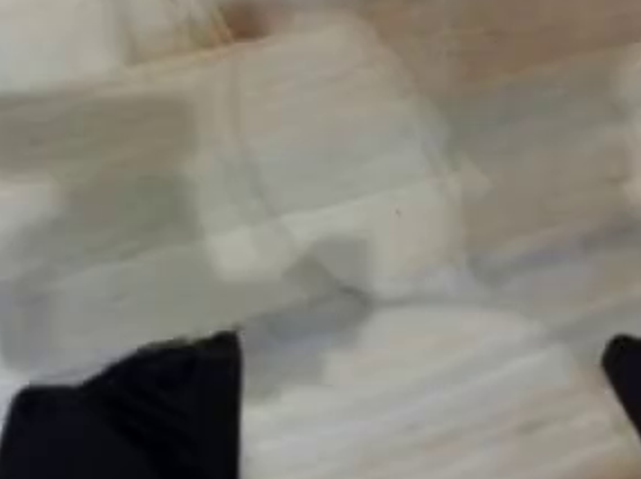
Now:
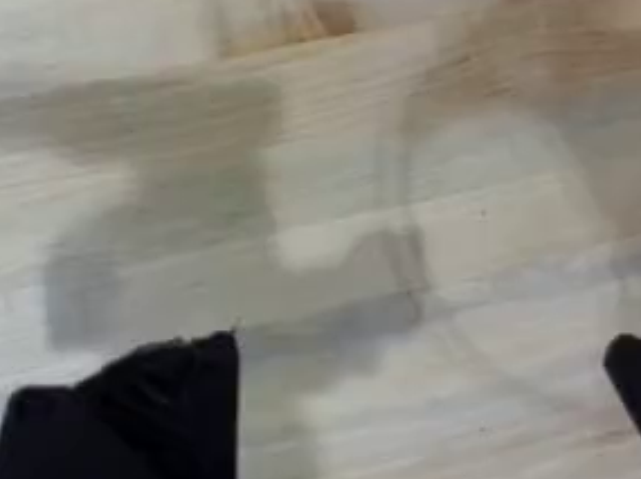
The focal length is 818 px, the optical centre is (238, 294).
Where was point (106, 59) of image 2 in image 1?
[14, 70]
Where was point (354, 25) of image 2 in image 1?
[261, 29]
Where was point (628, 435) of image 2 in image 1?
[551, 425]
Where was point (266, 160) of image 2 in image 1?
[185, 167]
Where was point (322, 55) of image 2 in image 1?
[234, 61]
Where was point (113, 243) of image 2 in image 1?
[30, 258]
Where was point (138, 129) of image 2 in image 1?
[50, 140]
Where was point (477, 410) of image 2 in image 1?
[404, 407]
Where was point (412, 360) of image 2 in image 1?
[338, 361]
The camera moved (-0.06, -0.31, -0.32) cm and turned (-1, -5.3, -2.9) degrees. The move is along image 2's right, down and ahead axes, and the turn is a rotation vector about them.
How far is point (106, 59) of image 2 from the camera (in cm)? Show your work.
Match in image 1: (14, 70)
Lens distortion: small
With the camera's turn undone = (14, 70) rotated by (1, 5.3, 2.9) degrees = (104, 50)
Parallax in y = 50 − 59 = -9 px, too small to triangulate
Depth ≈ 40.0 cm
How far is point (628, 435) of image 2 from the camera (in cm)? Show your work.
Match in image 1: (551, 425)
Lens distortion: small
With the camera's turn undone = (551, 425) rotated by (1, 5.3, 2.9) degrees = (633, 434)
Parallax in x = 633 − 628 = 5 px, too small to triangulate
Depth ≈ 47.9 cm
